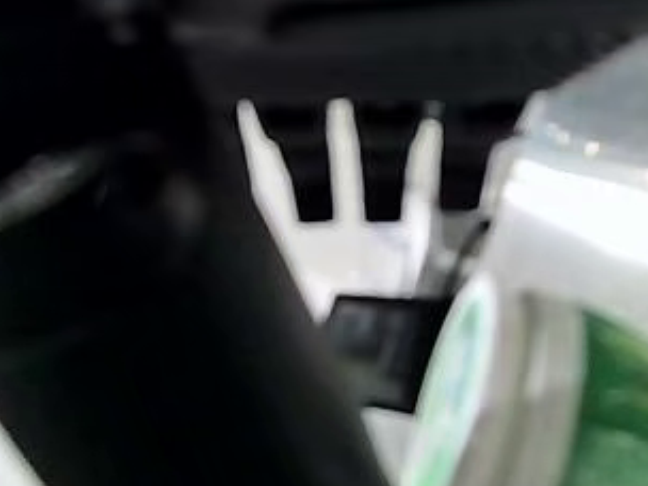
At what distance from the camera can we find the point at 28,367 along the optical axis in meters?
0.068

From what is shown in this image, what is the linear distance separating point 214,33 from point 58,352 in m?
0.036

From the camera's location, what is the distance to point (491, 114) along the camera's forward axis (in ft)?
0.370

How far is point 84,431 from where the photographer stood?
7.3cm

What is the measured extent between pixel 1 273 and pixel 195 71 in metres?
0.027

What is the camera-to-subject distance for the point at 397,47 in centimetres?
6.3

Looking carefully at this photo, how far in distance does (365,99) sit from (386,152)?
57 millimetres

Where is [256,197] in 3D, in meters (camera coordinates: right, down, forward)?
(-0.008, -0.006, 0.079)

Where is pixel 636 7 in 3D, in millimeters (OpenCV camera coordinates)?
(28, -21, 55)

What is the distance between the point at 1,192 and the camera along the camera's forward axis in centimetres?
6.4

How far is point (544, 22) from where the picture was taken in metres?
0.058

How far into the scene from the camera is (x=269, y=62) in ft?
0.223

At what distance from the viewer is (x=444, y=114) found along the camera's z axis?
0.382 ft

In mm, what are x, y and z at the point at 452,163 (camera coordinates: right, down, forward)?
(27, -17, 135)

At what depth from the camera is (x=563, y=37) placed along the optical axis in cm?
6.1
